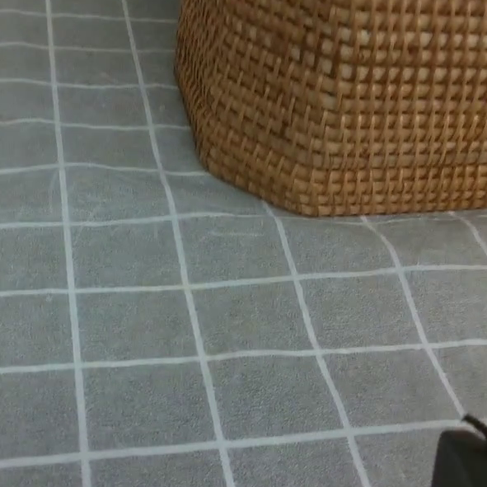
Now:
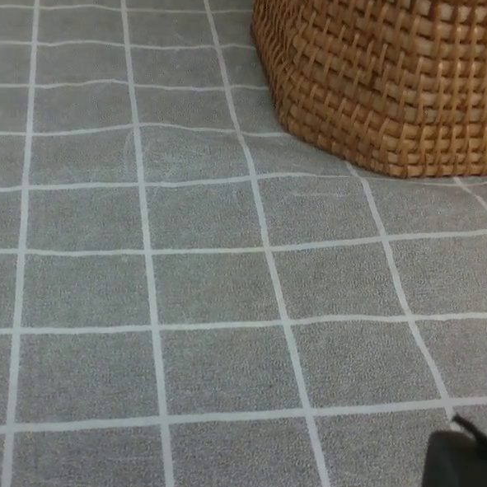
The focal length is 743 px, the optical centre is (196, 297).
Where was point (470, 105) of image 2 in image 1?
[372, 152]
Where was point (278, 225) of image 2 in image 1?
[196, 264]
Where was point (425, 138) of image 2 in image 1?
[332, 181]
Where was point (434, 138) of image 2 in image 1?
[341, 181]
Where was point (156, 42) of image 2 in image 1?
[83, 81]
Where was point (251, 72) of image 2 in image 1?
[174, 112]
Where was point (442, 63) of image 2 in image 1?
[344, 117]
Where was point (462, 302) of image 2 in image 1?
[365, 336]
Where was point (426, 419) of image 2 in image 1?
[330, 447]
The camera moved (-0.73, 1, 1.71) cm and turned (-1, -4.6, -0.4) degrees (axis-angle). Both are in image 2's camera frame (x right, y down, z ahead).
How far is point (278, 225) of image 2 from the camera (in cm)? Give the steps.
In image 1: (196, 264)
Lens distortion: small
With the camera's turn undone = (196, 264) rotated by (1, 4.6, 0.4) degrees = (256, 251)
Shift in y = 251 − 225 = 26 px
Pixels from centre = 251 − 297 = -46 px
Depth = (focal length × move down − pixels from centre × move ahead) ÷ shift = (743 × 1 − (-46) × 1.71) ÷ 26 = (743 − (-78.66)) ÷ 26 = 821.66 ÷ 26 = 31.6 cm
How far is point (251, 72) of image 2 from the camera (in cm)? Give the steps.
In image 1: (174, 112)
Lens distortion: small
With the camera's turn undone = (174, 112) rotated by (1, 4.6, 0.4) degrees = (235, 98)
Shift in y = 98 − 72 = 26 px
Pixels from centre = 98 − 297 = -199 px
Depth = (focal length × move down − pixels from centre × move ahead) ÷ shift = (743 × 1 − (-199) × 1.71) ÷ 26 = (743 − (-340.29)) ÷ 26 = 1083.29 ÷ 26 = 41.7 cm
